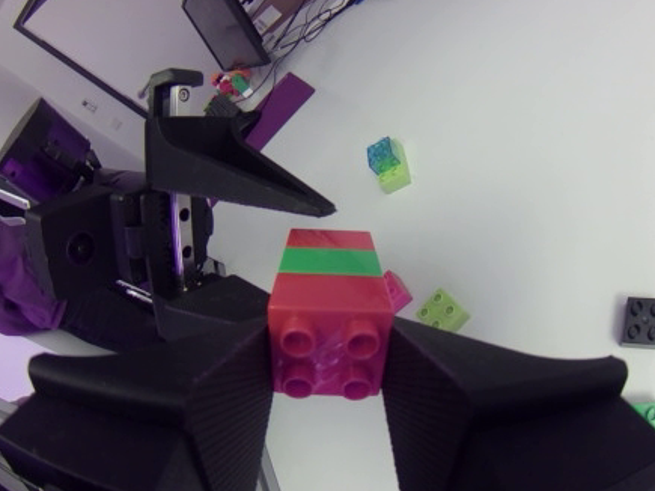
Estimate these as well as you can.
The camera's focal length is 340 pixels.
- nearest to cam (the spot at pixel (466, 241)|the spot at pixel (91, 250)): The spot at pixel (91, 250)
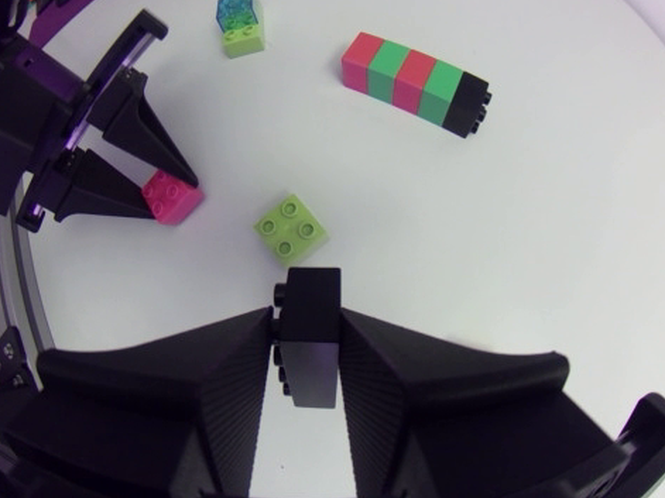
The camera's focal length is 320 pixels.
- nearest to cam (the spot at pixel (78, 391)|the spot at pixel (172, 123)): The spot at pixel (78, 391)
